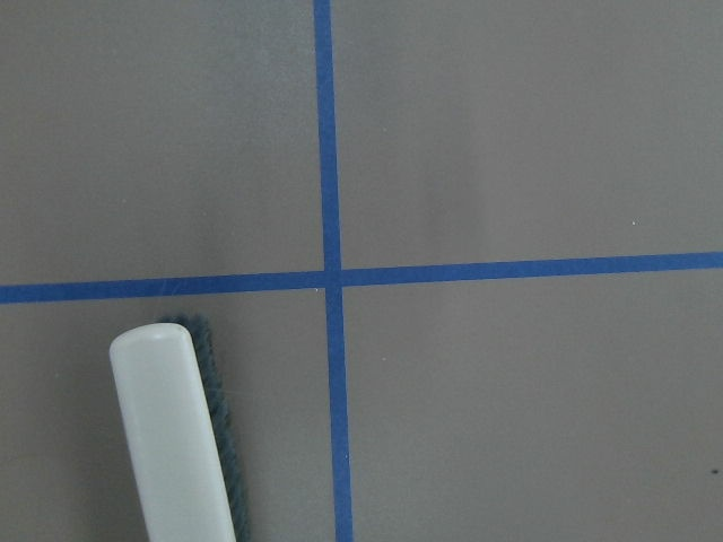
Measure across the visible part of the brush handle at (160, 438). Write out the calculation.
Real size ≈ 3.7 cm
Edge pixels: (129, 446), (211, 428)
Apparent size = sqrt((211 - 129)^2 + (446 - 428)^2) = 84 px
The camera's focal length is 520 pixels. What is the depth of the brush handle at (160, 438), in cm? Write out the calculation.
Depth = focal length * real size / apparent size = 520 * 3.7 / 84 = 22.9 cm
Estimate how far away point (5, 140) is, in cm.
28.6
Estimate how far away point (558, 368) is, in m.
0.31
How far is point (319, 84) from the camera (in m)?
0.30
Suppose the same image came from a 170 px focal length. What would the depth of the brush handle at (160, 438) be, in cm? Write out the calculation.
Depth = focal length * real size / apparent size = 170 * 3.7 / 84 = 7.5 cm
